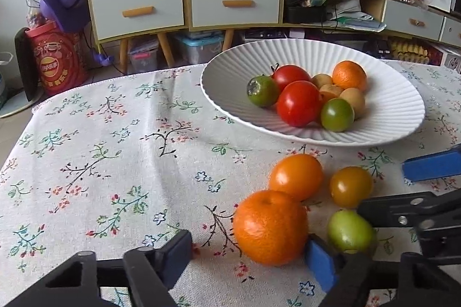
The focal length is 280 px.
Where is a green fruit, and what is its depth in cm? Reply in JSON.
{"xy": [263, 91], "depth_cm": 22.3}
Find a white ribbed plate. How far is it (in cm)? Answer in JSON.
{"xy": [395, 104], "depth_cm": 23.3}
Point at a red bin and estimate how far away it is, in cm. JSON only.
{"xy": [56, 49], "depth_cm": 88.6}
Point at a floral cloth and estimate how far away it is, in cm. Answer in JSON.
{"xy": [115, 165], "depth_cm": 21.3}
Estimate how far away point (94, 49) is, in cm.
100.5
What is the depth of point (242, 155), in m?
0.217
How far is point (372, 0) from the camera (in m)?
1.074
